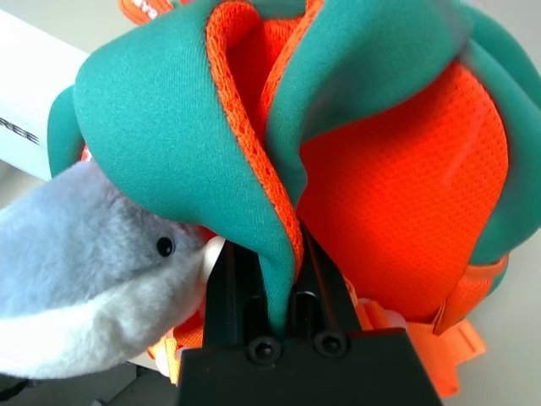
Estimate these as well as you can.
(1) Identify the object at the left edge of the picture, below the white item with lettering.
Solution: It is a grey and white plush toy animal with a black eye.
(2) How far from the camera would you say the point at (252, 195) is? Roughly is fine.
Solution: 8 centimetres or so.
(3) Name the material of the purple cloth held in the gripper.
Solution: The cloth is teal and orange, not purple.
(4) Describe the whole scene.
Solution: A black gripper at the bottom of the view is pinching a bunched teal and orange fabric item with a mesh lining. A grey and white plush toy lies to the left, and a white item with dark lettering is partly visible at the left edge. The background is a pale surface.
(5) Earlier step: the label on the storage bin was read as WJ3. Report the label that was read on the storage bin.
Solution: WJ3
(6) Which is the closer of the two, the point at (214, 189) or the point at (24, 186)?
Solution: The point at (214, 189) is nearer.
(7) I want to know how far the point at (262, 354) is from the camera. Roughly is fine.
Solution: Roughly 7 centimetres from the viewpoint.
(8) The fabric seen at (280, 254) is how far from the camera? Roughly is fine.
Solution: Approximately 8 centimetres.
